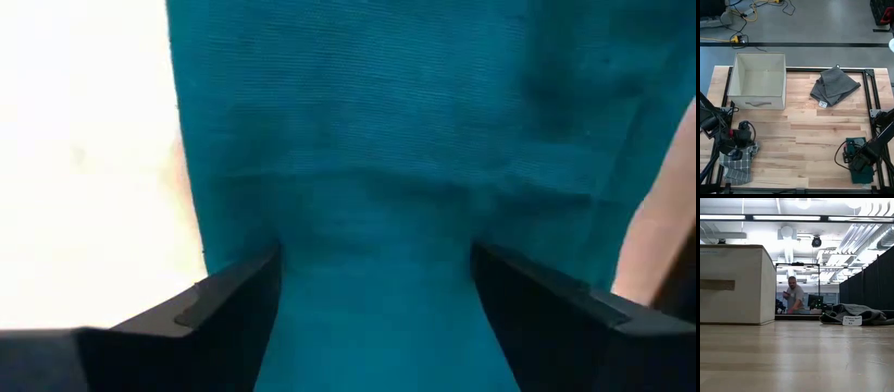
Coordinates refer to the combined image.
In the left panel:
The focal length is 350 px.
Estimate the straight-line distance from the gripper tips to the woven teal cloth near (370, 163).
3.1 cm.
